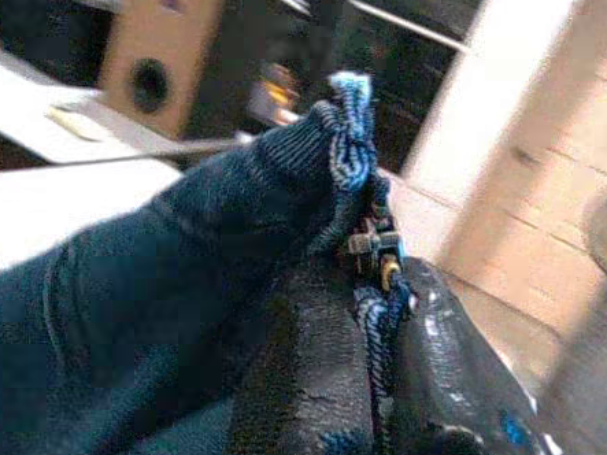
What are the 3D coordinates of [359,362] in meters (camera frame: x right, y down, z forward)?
(0.007, 0.016, 0.066)

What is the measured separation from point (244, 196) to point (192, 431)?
4.1 centimetres

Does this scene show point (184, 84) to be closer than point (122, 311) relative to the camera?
No

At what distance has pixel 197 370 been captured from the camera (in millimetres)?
108

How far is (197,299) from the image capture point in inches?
4.12

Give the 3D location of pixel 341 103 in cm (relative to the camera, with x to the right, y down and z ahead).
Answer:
(0.6, -1.8, 8.2)

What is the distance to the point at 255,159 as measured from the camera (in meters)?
0.10

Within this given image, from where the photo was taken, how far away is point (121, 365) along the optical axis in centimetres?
10.8

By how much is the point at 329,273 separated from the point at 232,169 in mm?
31

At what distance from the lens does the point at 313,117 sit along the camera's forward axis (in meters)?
0.10

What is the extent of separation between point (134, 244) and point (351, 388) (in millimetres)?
59

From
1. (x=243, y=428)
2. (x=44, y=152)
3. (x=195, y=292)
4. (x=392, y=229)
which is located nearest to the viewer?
(x=243, y=428)

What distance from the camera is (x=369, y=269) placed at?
0.08m

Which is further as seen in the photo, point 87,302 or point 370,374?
point 87,302

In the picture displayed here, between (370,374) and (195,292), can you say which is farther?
(195,292)

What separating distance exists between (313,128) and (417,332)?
0.04m

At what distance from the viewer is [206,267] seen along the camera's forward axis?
0.339 feet

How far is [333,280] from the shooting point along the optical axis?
0.08 m

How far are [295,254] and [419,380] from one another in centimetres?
4.1

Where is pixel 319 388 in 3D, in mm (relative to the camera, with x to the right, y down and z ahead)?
(2, 18, 61)

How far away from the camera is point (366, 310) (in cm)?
7.4

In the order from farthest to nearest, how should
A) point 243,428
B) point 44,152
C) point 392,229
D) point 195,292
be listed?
1. point 44,152
2. point 195,292
3. point 392,229
4. point 243,428
